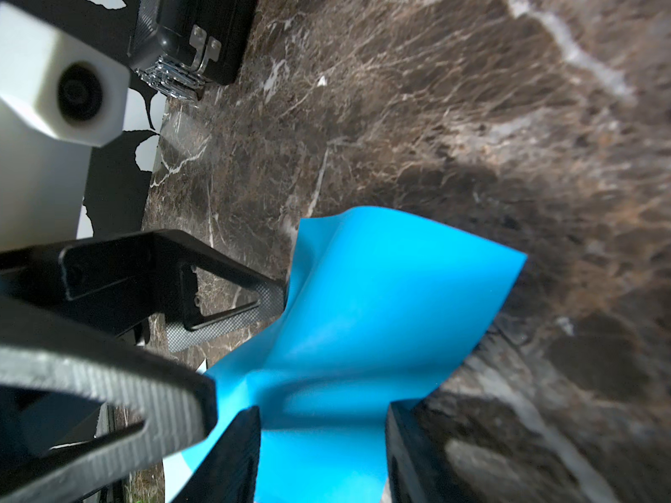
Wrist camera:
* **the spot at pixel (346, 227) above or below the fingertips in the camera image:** above
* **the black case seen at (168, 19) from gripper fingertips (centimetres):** 27.5
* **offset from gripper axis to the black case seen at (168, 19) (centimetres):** 11.7 to the left, 14.4 up
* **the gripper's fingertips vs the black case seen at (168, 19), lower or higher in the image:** lower
